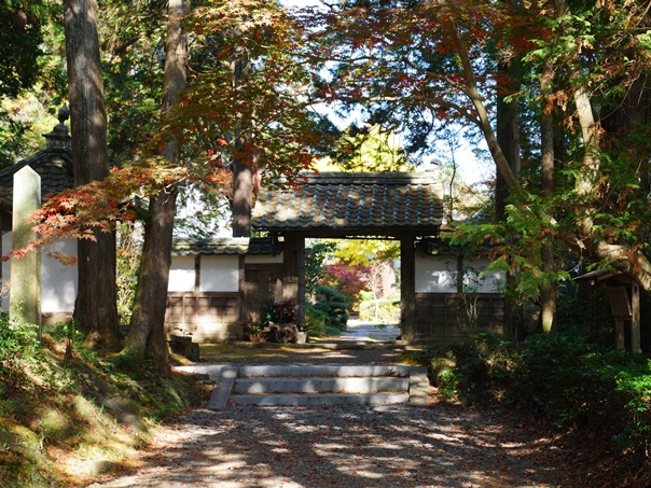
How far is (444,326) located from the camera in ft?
54.3

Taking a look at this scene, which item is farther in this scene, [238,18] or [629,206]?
[238,18]

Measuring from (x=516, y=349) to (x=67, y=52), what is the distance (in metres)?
7.87

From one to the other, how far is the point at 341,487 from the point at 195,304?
11980mm

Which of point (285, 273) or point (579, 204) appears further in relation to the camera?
point (285, 273)

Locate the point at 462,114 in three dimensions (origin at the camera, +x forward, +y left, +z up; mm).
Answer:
(8503, -1586, 1492)

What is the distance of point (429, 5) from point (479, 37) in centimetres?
133

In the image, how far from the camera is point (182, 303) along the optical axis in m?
17.6

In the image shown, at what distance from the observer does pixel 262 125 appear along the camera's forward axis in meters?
9.67

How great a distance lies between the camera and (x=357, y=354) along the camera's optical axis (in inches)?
590

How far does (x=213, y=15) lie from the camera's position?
9216mm

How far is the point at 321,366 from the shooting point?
11941mm

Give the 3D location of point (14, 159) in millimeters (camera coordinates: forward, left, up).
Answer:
(20904, 8716, 2357)

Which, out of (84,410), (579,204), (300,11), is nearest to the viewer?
(579,204)

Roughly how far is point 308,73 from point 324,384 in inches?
182

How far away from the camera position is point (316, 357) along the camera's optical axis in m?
14.7

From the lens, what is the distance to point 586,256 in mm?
6508

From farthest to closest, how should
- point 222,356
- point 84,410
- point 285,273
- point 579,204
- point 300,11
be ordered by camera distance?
point 285,273 > point 222,356 > point 300,11 > point 84,410 > point 579,204

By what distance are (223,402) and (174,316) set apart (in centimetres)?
765

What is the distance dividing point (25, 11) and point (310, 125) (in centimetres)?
883

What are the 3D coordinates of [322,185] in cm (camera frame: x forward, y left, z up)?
(1800, 6, 142)

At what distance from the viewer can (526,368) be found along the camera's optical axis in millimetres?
9647

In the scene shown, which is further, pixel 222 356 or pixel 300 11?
pixel 222 356
